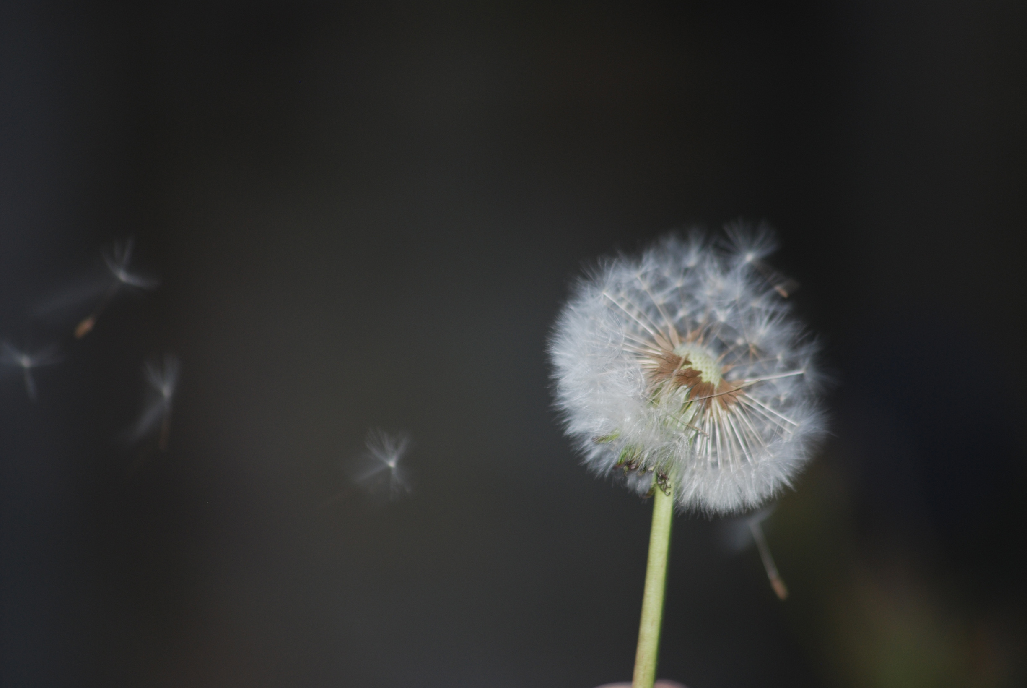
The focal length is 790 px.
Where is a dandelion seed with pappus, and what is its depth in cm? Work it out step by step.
Pixel: (117, 282)
Edge pixels: (80, 338), (133, 240)
Apparent size = sqrt((133 - 80)^2 + (338 - 240)^2) = 111 px
Physical size: about 1.6 cm
Distance = focal length * physical size / apparent size = 790 * 1.6 / 111 = 11.4 cm
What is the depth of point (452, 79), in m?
0.119
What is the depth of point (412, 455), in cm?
12.1
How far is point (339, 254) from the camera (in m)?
0.119
